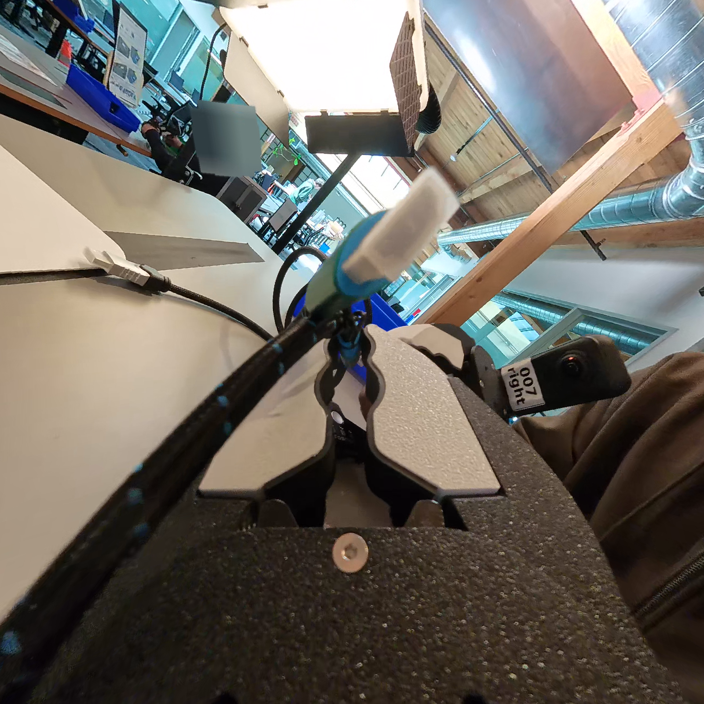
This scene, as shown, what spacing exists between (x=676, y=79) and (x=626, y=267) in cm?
210.6

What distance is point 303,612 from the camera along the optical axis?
0.043 meters

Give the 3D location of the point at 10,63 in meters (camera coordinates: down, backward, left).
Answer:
(-1.272, -1.305, 1.510)

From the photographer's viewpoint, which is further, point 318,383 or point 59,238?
point 59,238

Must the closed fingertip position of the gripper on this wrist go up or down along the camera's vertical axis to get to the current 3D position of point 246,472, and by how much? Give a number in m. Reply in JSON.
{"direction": "down", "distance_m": 0.037}

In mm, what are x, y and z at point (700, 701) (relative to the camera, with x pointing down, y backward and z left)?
(247, -209, -246)

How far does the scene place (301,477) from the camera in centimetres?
6.7

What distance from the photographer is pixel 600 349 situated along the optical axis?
199 millimetres

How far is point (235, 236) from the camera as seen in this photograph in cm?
53.8

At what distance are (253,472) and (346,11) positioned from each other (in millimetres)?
542

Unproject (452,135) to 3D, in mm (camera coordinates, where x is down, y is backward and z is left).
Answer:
(-3335, -4557, -1553)

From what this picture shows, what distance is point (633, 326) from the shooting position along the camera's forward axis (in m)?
2.341

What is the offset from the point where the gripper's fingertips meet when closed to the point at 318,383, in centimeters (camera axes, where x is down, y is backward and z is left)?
(2.0, 5.1, 1.0)

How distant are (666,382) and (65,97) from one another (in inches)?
99.13

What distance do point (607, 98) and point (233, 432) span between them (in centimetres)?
257.6

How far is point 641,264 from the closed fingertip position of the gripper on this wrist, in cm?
376.8

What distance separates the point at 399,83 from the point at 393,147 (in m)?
0.190

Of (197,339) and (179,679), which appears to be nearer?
(179,679)

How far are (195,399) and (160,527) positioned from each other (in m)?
0.153

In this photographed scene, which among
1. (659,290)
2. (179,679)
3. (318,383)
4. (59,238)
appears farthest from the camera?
(659,290)

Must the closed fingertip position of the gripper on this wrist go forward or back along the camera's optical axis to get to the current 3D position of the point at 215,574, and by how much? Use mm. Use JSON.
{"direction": "back", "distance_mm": 97}

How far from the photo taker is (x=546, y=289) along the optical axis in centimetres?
363.1

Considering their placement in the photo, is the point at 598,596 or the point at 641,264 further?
the point at 641,264

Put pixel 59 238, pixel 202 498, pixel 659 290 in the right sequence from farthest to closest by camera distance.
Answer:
pixel 659 290
pixel 59 238
pixel 202 498

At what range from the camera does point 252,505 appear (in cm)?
6.2

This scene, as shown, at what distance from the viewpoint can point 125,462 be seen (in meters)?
0.137

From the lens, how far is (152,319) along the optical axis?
21.9 centimetres
